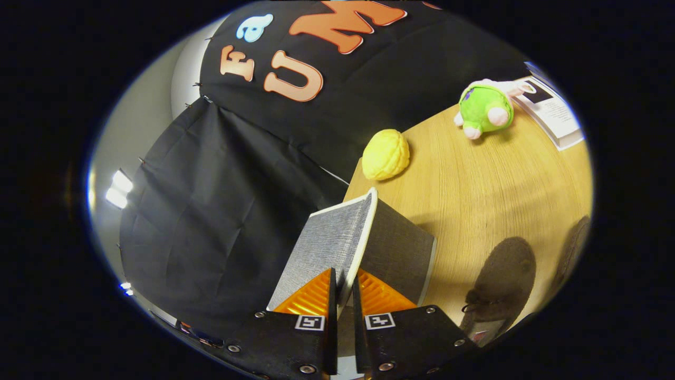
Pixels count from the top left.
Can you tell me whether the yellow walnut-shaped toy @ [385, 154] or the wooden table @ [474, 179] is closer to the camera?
the wooden table
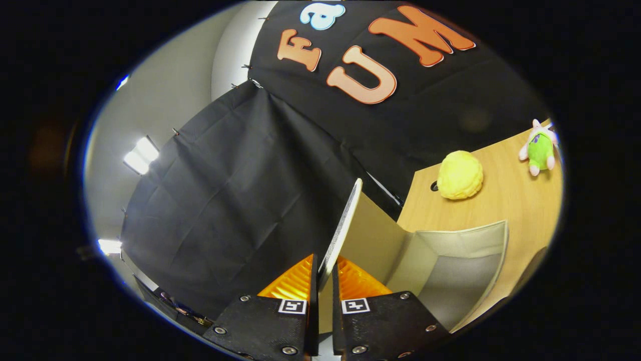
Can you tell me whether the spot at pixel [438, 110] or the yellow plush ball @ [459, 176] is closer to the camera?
the yellow plush ball @ [459, 176]
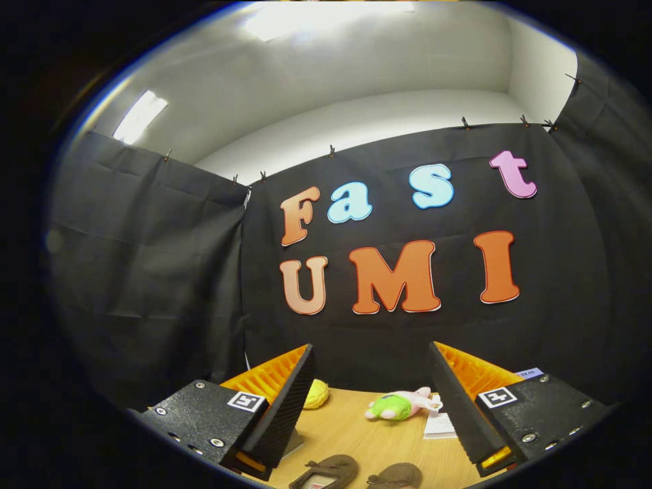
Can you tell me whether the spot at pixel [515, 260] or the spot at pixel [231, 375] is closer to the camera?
the spot at pixel [515, 260]
